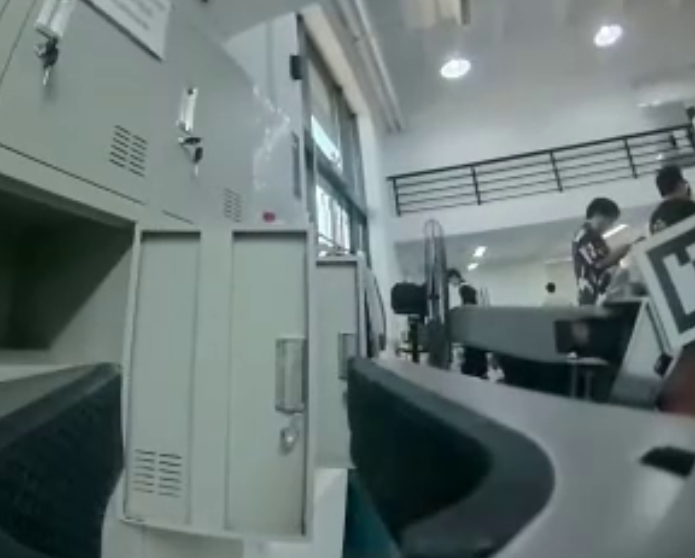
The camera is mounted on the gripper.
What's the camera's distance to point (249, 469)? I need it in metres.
Approx. 0.452 metres

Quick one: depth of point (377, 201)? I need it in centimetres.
Approx. 612.0 centimetres

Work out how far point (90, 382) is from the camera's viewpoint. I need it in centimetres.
Approx. 7.1 centimetres

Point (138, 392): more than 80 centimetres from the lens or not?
No

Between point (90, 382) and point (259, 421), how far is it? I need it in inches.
Approx. 16.7 inches

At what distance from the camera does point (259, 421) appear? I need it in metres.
Approx. 0.460 metres

